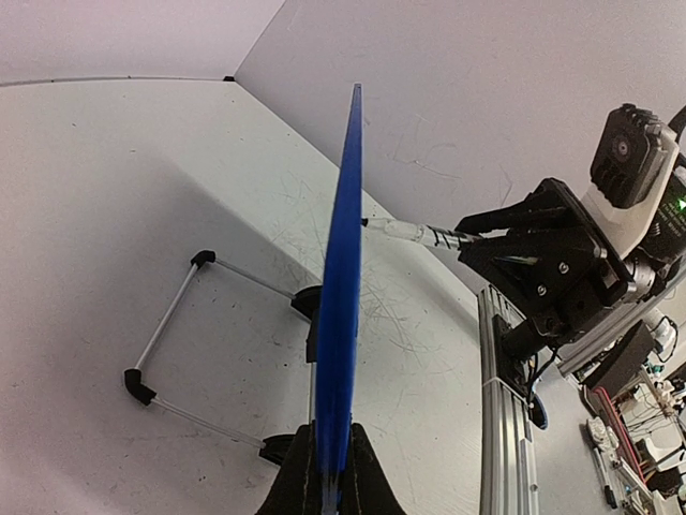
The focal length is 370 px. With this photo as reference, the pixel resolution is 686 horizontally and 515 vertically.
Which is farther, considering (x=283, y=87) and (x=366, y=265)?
(x=283, y=87)

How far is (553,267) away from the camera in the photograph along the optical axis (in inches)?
7.27

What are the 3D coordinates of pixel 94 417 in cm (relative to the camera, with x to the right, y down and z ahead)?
(-14.4, 10.0, 17.1)

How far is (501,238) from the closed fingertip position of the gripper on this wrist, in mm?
136

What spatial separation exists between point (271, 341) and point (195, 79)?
60.1 centimetres

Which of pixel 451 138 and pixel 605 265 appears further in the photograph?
pixel 451 138

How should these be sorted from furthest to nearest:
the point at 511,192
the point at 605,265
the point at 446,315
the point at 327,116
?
the point at 327,116 > the point at 511,192 > the point at 446,315 > the point at 605,265

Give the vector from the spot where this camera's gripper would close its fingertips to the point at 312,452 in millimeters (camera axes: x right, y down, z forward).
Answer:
(-5, -5, -18)

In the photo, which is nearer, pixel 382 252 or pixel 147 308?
pixel 147 308

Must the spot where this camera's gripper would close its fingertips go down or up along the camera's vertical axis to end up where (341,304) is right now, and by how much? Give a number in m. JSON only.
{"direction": "up", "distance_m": 0.043}

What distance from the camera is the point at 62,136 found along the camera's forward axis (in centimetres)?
30.1

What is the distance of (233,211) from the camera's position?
408 millimetres

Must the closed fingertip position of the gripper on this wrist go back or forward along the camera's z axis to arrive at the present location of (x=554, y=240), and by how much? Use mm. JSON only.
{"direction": "forward", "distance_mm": 81}

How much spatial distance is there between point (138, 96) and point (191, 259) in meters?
0.312

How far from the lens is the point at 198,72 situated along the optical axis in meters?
0.662

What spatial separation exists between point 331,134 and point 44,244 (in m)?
0.630

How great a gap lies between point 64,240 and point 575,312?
0.367m

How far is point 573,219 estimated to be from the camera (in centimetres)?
18.5

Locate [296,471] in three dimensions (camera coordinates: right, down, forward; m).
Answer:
(-0.008, 0.047, 0.068)

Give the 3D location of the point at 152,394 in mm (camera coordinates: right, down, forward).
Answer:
(-118, 93, 204)

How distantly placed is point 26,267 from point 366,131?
2.172ft

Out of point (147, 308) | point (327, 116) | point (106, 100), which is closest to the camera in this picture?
point (147, 308)

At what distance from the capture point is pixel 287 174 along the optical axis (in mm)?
570

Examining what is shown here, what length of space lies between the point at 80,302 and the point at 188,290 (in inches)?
3.73

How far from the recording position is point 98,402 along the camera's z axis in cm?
17.8

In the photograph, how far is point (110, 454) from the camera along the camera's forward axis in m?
0.162

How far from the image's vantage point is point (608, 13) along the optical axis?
47.3cm
